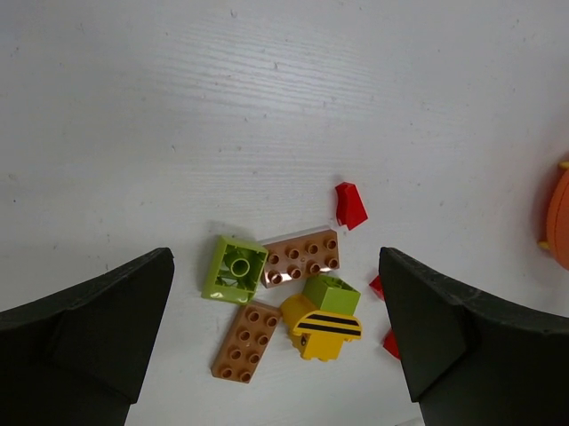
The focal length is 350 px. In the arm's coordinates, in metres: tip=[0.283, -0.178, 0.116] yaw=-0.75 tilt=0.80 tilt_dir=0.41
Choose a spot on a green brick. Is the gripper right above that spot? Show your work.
Green brick: pixel (236, 268)
Going straight down, the gripper lands at: (222, 217)
Offset right in the picture ≈ 0.005 m
Offset up in the picture ≈ -0.035 m
Picture right, in the arm's axes = (cos(yaw), sin(yaw)) = (cos(-0.75), sin(-0.75)) = (0.732, -0.682)
Picture up, in the arm's axes = (-sin(yaw), cos(yaw)) = (0.682, 0.732)
Move = offset right · picture right + offset up · picture up = 0.005 · (0.732, -0.682) + (-0.035) · (0.682, 0.732) = (-0.020, -0.029) m
Target = tip + move = (0.283, -0.178) + (-0.020, -0.029) = (0.263, -0.207) m
Distance to move = √((-0.020)² + (-0.029)²) = 0.035 m
Lined up (within 0.02 m)? 0.035 ≥ 0.02, so no
